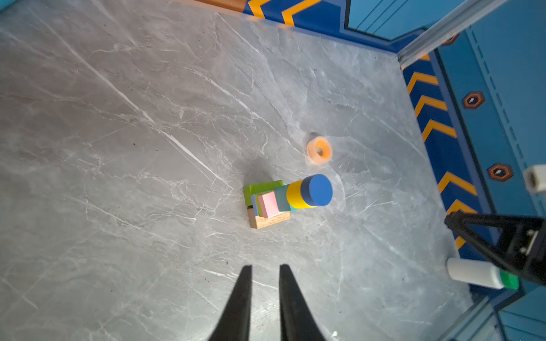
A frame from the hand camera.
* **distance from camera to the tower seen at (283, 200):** 9.2 in
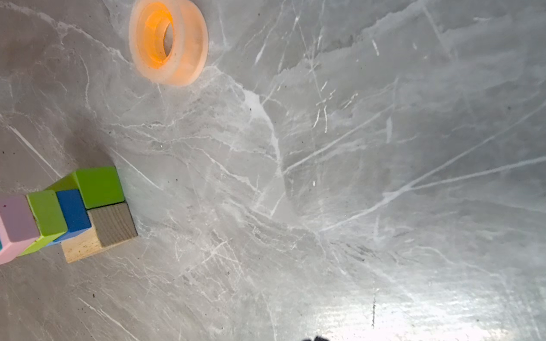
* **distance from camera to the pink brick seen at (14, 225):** 8.3 in
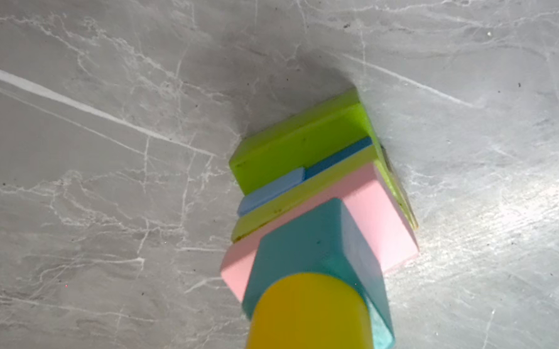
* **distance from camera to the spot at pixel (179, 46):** 7.7 in
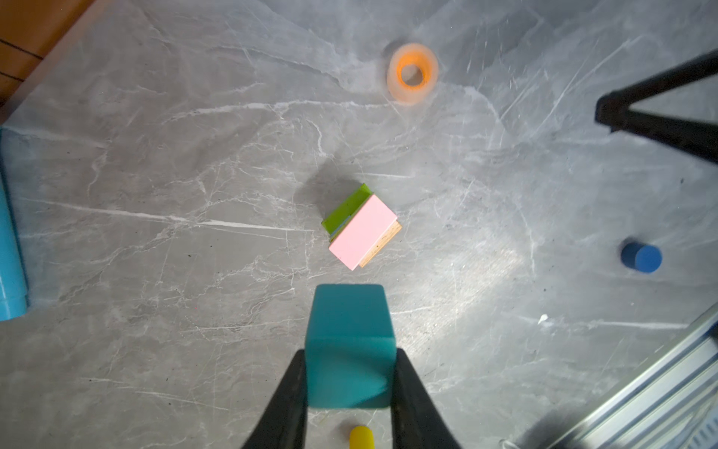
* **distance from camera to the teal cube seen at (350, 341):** 3.2 in
